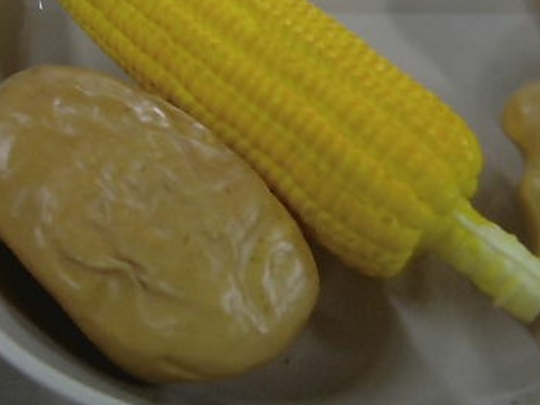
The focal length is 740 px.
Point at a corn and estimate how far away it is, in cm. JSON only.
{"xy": [374, 162], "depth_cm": 17.6}
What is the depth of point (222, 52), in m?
0.181
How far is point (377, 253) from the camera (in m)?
0.177
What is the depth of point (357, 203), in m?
0.175
